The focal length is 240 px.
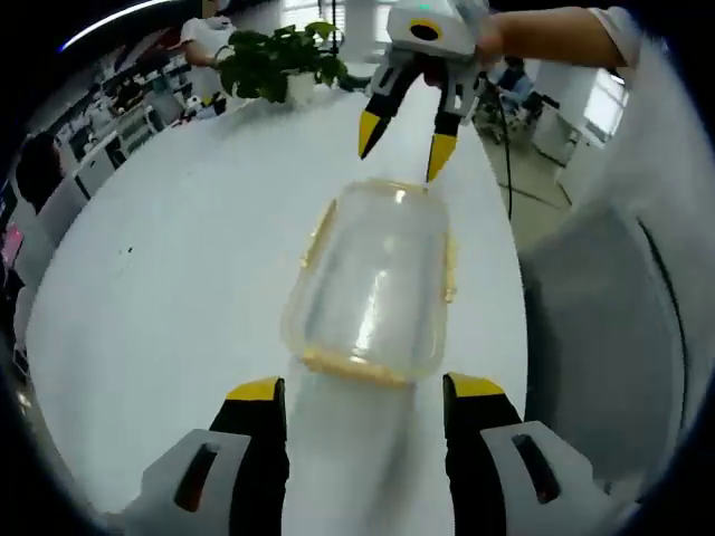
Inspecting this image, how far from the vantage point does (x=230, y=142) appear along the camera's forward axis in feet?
1.43

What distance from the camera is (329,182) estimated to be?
342 millimetres

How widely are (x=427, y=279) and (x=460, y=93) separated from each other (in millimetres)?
199

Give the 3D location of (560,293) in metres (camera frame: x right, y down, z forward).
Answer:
(0.249, 0.030, 0.222)

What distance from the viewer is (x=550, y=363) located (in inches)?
7.86

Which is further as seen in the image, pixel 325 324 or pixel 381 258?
pixel 381 258

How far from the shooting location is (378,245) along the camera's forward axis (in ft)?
0.91

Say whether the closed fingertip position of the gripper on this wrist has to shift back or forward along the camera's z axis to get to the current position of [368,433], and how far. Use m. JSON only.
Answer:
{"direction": "forward", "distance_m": 0.042}

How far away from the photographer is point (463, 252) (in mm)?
281

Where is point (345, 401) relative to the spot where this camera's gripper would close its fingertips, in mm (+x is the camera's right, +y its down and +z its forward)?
(-13, 64, 58)

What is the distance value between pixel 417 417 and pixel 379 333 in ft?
0.29

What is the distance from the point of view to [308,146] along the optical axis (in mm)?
407

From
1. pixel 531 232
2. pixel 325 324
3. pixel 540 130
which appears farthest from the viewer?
pixel 540 130

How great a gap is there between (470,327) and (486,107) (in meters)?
3.59

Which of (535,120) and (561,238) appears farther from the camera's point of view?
(535,120)

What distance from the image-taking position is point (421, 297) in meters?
0.24

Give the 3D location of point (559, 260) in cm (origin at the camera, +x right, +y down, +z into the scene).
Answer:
(25.6, -1.1, 23.2)

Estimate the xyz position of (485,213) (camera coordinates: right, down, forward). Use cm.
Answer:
(19.0, -8.6, 32.8)

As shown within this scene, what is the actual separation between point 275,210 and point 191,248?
0.434ft

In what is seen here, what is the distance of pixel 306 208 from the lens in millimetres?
308

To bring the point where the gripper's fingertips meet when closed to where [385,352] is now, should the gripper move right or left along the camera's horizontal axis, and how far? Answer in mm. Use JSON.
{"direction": "right", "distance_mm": 23}

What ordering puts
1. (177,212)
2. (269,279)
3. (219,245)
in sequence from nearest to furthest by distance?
(269,279) → (219,245) → (177,212)

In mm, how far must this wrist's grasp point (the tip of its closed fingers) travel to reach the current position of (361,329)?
97

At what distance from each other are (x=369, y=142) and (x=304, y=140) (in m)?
0.29

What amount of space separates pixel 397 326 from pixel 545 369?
197mm

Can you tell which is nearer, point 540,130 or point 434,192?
point 434,192

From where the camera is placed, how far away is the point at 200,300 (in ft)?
0.73
